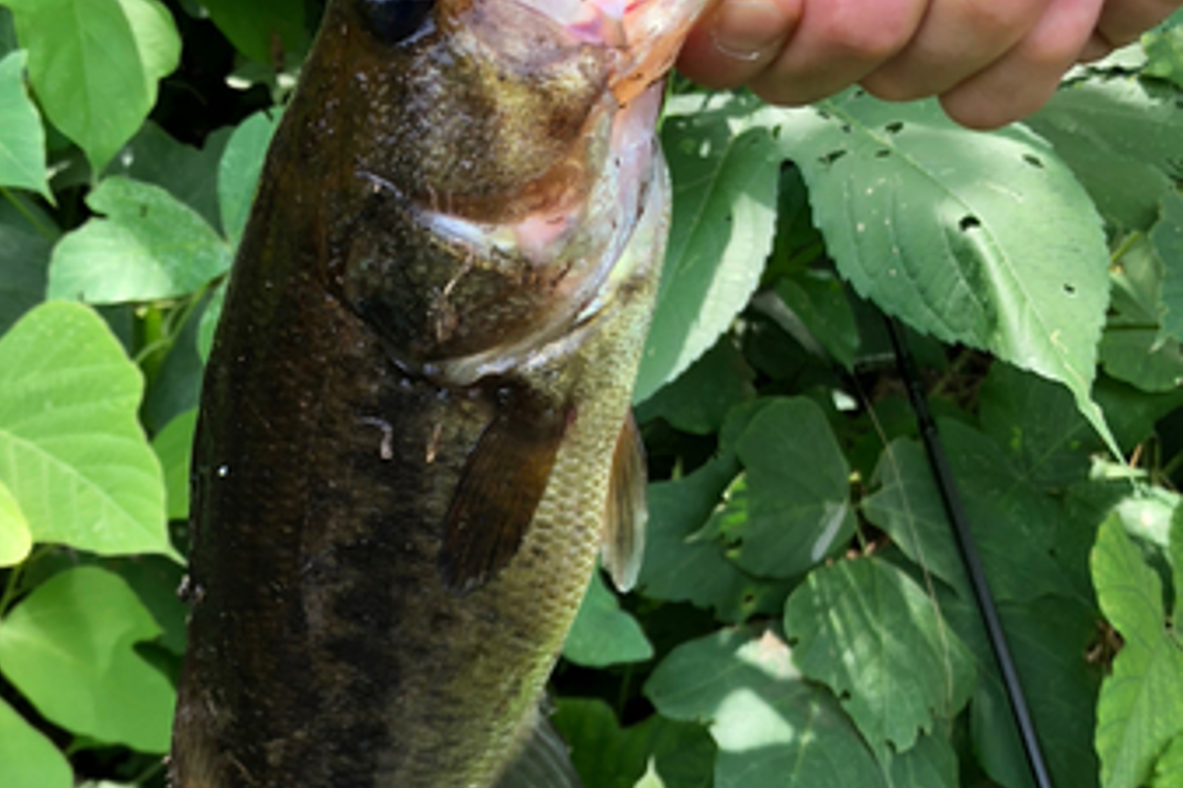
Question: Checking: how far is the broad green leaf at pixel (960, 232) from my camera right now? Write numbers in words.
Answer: thirty-seven centimetres

